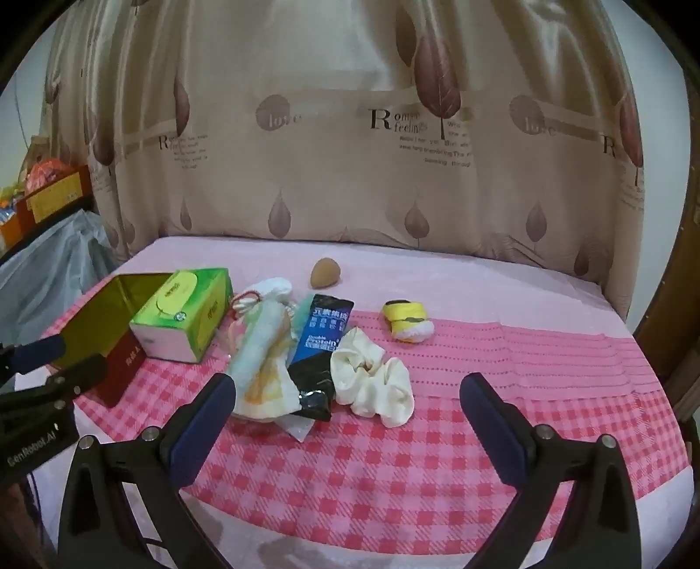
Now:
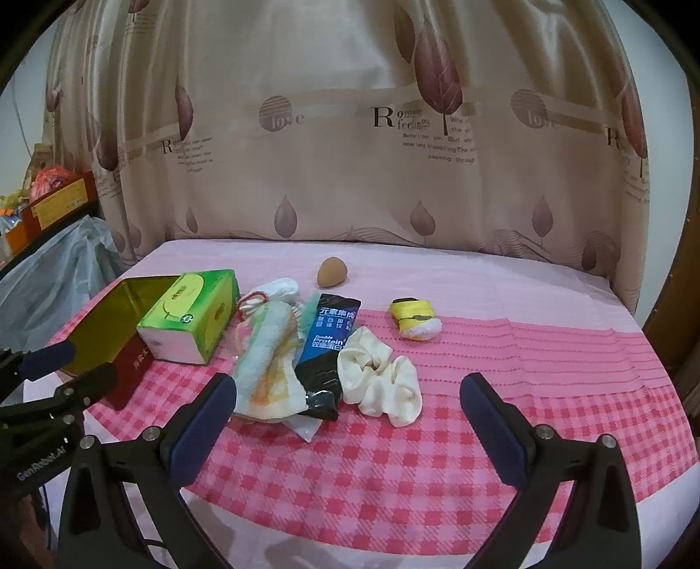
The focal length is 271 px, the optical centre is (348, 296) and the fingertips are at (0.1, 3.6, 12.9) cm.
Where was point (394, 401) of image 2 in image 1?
[387, 402]
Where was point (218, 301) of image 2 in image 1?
[212, 300]
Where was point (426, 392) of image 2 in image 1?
[418, 394]
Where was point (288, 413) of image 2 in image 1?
[281, 413]
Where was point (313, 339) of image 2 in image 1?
[307, 340]
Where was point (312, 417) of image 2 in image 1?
[305, 417]
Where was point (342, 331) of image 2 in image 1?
[335, 332]
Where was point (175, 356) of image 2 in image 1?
[168, 354]
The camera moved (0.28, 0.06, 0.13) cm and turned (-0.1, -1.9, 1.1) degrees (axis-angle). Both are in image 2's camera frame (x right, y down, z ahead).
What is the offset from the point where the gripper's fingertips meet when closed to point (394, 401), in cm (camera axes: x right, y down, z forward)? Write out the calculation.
In image 1: (387, 402)
Lens distortion: small
With the camera's turn undone = (387, 402) rotated by (0.1, 1.9, -1.1) degrees = (398, 401)
Shift in x = 398 − 394 = 4 px, too small to triangulate
Estimated depth ≈ 21.6 cm
Right of the camera ≈ 4.0 cm
Down from the camera ≈ 9.0 cm
From the fingertips = (right, down, depth) − fingertips = (4.0, 9.0, 21.6) − (0.1, 3.6, 12.9) = (3.9, 5.4, 8.7) cm
Is that point where the fingertips would close? no
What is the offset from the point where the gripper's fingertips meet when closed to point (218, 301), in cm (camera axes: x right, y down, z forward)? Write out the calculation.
In image 1: (212, 300)
Lens distortion: small
With the camera's turn undone = (212, 300) rotated by (0.1, 1.9, -1.1) degrees = (223, 302)
Shift in x = 223 − 218 = 5 px, too small to triangulate
Estimated depth ≈ 31.7 cm
Right of the camera ≈ -16.5 cm
Down from the camera ≈ 0.7 cm
From the fingertips = (right, down, depth) − fingertips = (-16.5, 0.7, 31.7) − (0.1, 3.6, 12.9) = (-16.6, -2.9, 18.8) cm
Is that point where the fingertips would close? no
